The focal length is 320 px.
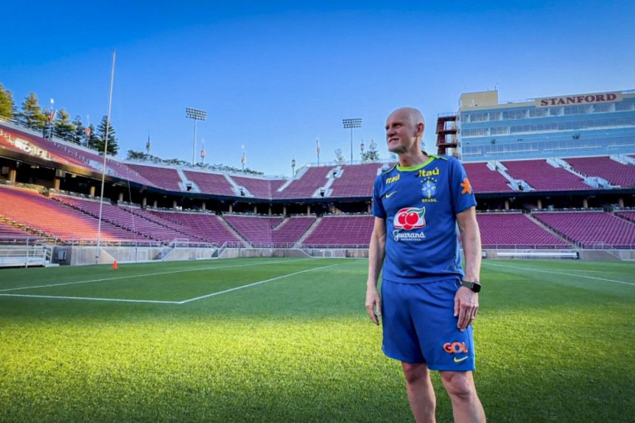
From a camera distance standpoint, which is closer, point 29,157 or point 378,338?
point 378,338

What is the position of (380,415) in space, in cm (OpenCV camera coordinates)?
(44, 141, 221)

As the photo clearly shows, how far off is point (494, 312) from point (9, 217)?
28653 mm

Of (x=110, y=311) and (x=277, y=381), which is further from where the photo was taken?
(x=110, y=311)

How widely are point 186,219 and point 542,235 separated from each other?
44149 mm

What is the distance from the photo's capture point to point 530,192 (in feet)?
136

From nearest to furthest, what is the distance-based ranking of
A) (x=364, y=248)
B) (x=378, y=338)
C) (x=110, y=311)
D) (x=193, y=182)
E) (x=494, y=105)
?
(x=378, y=338) < (x=110, y=311) < (x=364, y=248) < (x=193, y=182) < (x=494, y=105)

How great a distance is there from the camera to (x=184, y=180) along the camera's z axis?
161ft

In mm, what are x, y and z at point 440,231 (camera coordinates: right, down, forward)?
(761, 123, 1975)

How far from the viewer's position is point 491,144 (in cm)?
5838

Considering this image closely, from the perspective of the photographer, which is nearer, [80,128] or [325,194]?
[325,194]

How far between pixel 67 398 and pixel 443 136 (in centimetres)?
7926

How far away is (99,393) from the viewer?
2525mm

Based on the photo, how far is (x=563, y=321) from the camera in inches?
190

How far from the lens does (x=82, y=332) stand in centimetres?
419

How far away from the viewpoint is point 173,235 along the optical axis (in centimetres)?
3509

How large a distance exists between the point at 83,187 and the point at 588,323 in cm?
4466

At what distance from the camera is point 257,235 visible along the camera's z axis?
44875 millimetres

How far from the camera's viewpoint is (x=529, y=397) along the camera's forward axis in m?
2.45

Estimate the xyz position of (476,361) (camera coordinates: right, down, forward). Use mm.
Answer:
(1654, 1561, 3309)

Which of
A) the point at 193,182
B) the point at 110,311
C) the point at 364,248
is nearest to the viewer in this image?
the point at 110,311

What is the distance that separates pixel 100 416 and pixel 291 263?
20686 millimetres

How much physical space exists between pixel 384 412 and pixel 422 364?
0.56 m
